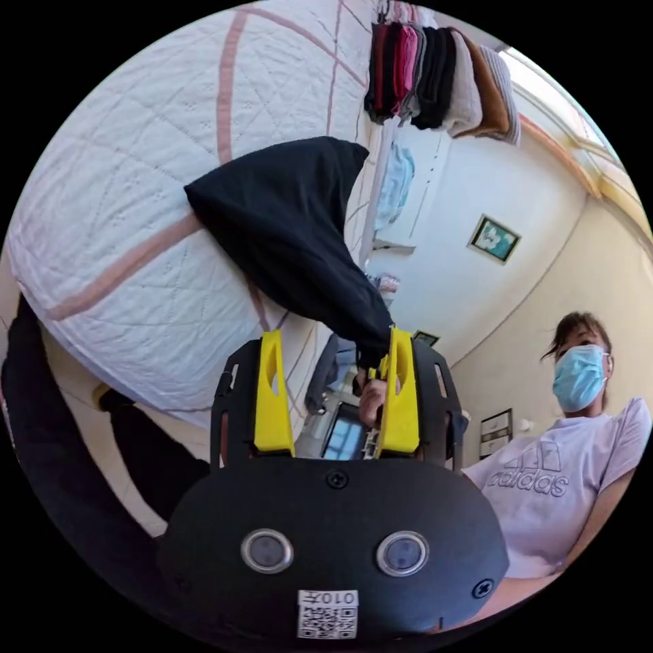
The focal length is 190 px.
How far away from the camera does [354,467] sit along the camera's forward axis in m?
0.05
